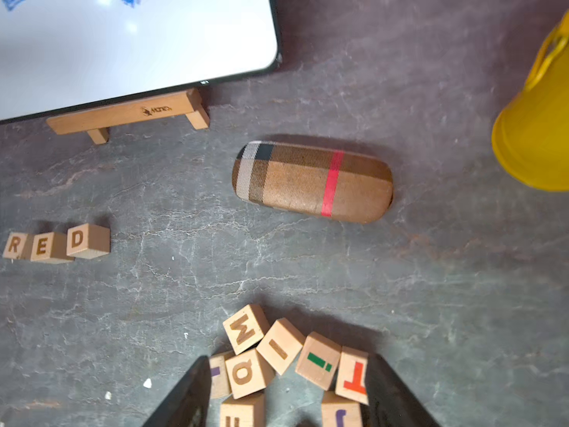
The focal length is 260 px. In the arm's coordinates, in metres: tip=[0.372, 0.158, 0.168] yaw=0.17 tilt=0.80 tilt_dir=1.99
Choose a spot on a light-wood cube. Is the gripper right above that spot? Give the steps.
Light-wood cube: pixel (322, 351)
Spot straight below the gripper: (326, 340)
Offset right in the picture ≈ -0.003 m
Offset up in the picture ≈ -0.008 m
Picture right, in the arm's axes = (cos(yaw), sin(yaw)) = (cos(0.17), sin(0.17)) = (0.986, 0.169)
Picture up, in the arm's axes = (-sin(yaw), cos(yaw)) = (-0.169, 0.986)
Move = offset right * picture right + offset up * picture up = -0.003 * (0.986, 0.169) + (-0.008) * (-0.169, 0.986) = (-0.002, -0.008) m
Target = tip + move = (0.372, 0.158) + (-0.002, -0.008) = (0.370, 0.150) m
Length of the move = sqrt((-0.002)^2 + (-0.008)^2) = 0.008 m
Lined up (within 0.02 m)? 0.008 < 0.02, so yes
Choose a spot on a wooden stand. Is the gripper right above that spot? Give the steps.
Wooden stand: pixel (181, 103)
Spot straight below the gripper: (326, 340)
Offset right in the picture ≈ -0.143 m
Offset up in the picture ≈ 0.221 m
Picture right, in the arm's axes = (cos(yaw), sin(yaw)) = (cos(0.17), sin(0.17)) = (0.986, 0.169)
Picture up, in the arm's axes = (-sin(yaw), cos(yaw)) = (-0.169, 0.986)
Move = offset right * picture right + offset up * picture up = -0.143 * (0.986, 0.169) + 0.221 * (-0.169, 0.986) = (-0.178, 0.194) m
Target = tip + move = (0.372, 0.158) + (-0.178, 0.194) = (0.194, 0.352) m
Length of the move = sqrt((-0.178)^2 + 0.194^2) = 0.263 m
Lined up (within 0.02 m)? 0.263 >= 0.02, so no
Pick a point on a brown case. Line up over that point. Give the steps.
Brown case: pixel (337, 185)
Spot straight below the gripper: (326, 340)
Offset right in the picture ≈ 0.017 m
Offset up in the picture ≈ 0.124 m
Picture right, in the arm's axes = (cos(yaw), sin(yaw)) = (cos(0.17), sin(0.17)) = (0.986, 0.169)
Picture up, in the arm's axes = (-sin(yaw), cos(yaw)) = (-0.169, 0.986)
Move = offset right * picture right + offset up * picture up = 0.017 * (0.986, 0.169) + 0.124 * (-0.169, 0.986) = (-0.004, 0.125) m
Target = tip + move = (0.372, 0.158) + (-0.004, 0.125) = (0.368, 0.283) m
Length of the move = sqrt((-0.004)^2 + 0.125^2) = 0.125 m
Lined up already (within 0.02 m)? 0.125 >= 0.02, so no
